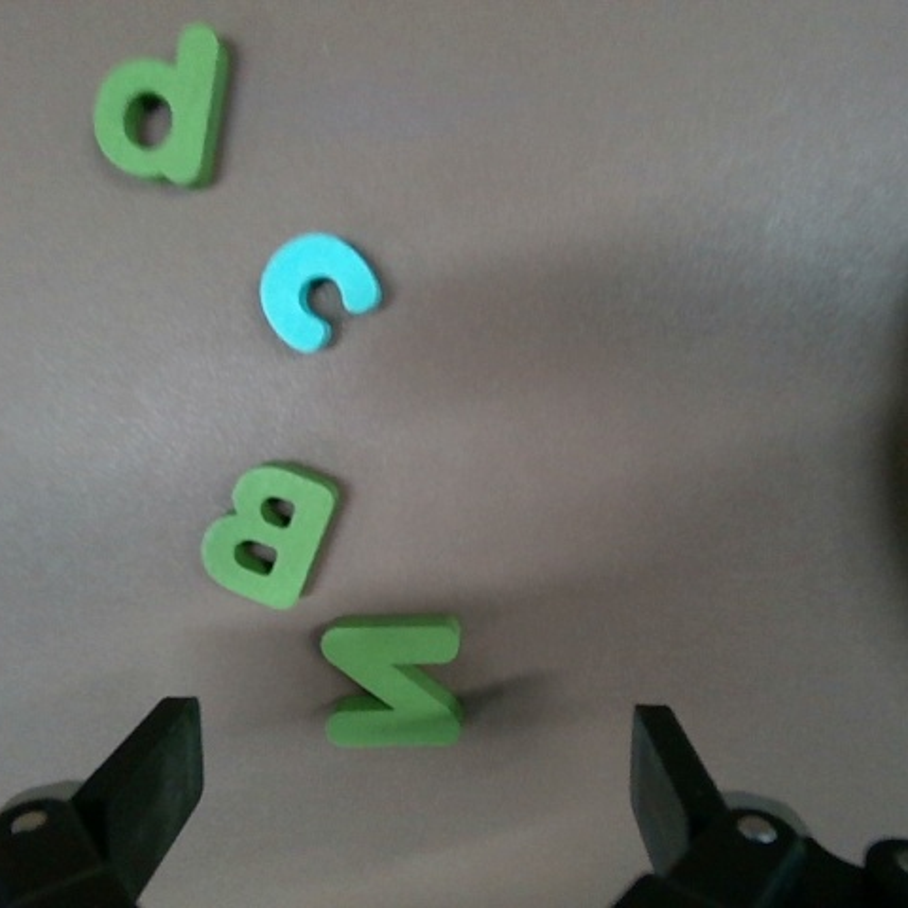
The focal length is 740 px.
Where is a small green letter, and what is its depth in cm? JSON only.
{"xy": [190, 84], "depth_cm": 15.3}
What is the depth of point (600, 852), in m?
0.18
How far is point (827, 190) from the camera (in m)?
0.16
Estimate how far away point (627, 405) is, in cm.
16.9
